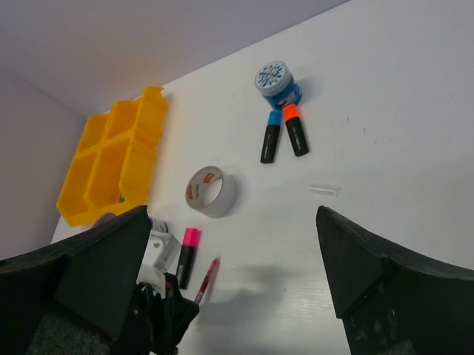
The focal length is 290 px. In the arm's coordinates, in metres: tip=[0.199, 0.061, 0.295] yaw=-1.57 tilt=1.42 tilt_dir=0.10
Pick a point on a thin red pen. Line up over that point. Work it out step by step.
Thin red pen: at (215, 265)
Spot straight below the gripper: (361, 289)
Error right in the image ≈ -0.224 m
Error up in the image ≈ 0.052 m
Image right, in the arm's axes = (cos(yaw), sin(yaw)) = (cos(-1.57), sin(-1.57)) = (0.001, -1.000)
Image up, in the arm's axes = (-sin(yaw), cos(yaw)) = (1.000, 0.001)
Move = error right · image right + error up · image up = -0.224 · (0.001, -1.000) + 0.052 · (1.000, 0.001) = (0.052, 0.224) m
Goal = tip + move = (0.199, 0.061) + (0.052, 0.224) = (0.251, 0.285) m
Distance to move = √(0.052² + 0.224²) = 0.230 m
Lined up to begin with (within 0.02 m)? 0.230 ≥ 0.02, so no
